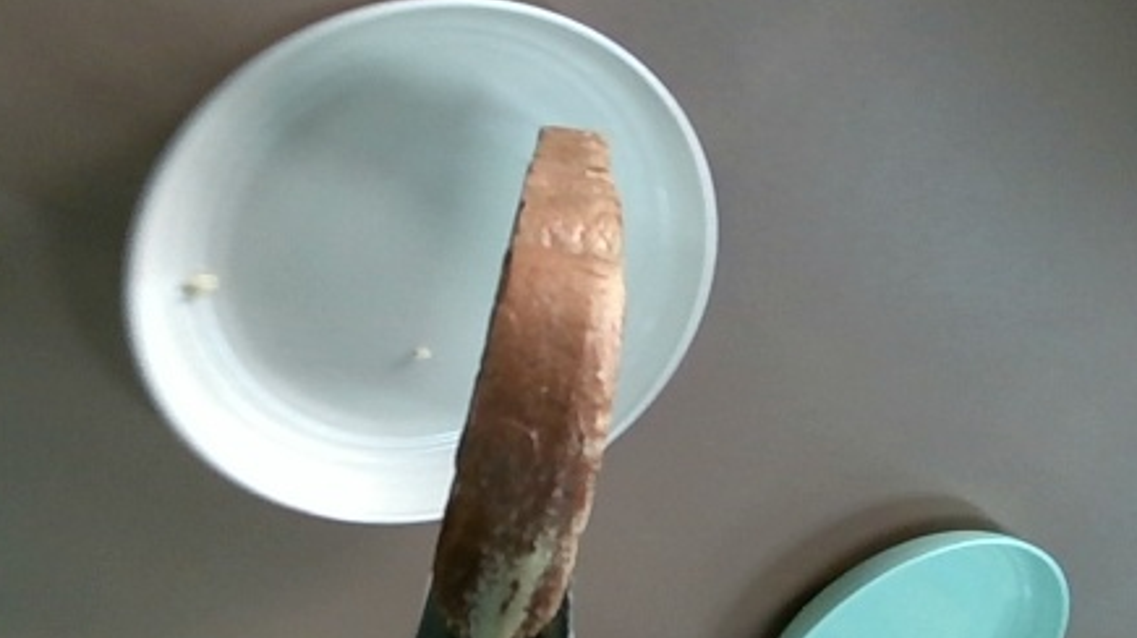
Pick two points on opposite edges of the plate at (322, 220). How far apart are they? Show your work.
Real span ~ 19.9 cm
Edge pixels: (146, 376), (688, 128)
Apparent span = sqrt((688 - 146)**2 + (376 - 128)**2) = 596 px
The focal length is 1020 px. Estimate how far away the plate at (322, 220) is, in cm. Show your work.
Distance = focal length * real span / apparent span = 1020 * 19.9 / 596 = 34.1 cm
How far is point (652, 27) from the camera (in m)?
0.349
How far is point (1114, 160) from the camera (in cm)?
45.0
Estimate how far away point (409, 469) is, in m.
0.382
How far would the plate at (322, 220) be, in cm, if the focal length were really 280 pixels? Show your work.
Distance = focal length * real span / apparent span = 280 * 19.9 / 596 = 9.3 cm
